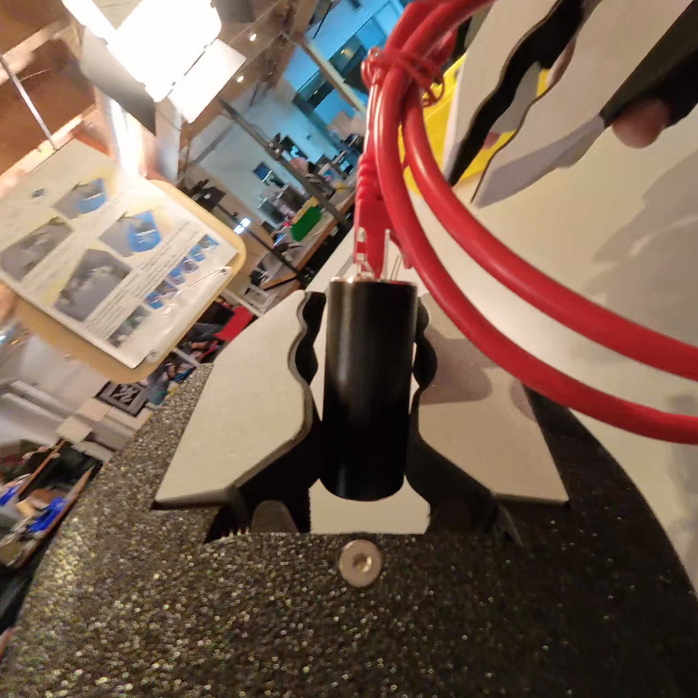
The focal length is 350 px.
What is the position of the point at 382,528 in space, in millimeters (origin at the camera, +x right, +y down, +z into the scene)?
(22, 112, 228)

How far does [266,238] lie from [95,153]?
5.626 feet

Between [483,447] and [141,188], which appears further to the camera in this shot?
[141,188]

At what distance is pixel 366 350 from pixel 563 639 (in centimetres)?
5.8

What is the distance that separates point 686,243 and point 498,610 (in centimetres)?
23.2

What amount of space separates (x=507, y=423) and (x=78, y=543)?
0.264 ft

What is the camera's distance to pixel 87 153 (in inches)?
26.60

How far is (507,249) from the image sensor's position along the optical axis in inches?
2.62

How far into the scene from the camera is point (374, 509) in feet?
0.794

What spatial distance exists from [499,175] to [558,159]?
0.075 ft

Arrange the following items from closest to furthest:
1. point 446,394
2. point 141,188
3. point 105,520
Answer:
point 105,520, point 446,394, point 141,188

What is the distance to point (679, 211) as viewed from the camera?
7.64 inches

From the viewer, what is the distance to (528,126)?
133 millimetres

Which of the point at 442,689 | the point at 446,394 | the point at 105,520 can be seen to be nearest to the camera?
the point at 442,689

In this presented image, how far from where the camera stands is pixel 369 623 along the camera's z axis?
46 millimetres

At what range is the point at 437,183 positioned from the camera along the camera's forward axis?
0.075 m

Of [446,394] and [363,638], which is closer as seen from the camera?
[363,638]

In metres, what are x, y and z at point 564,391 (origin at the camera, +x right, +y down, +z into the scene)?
(0.045, 0.008, 0.072)

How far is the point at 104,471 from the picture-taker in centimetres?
6.9

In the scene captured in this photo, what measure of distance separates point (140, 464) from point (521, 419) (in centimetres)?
7.8

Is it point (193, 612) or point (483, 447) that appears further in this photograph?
point (483, 447)

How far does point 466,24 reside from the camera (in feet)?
1.209

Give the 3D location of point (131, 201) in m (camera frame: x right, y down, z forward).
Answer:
(-0.394, -0.273, 0.635)
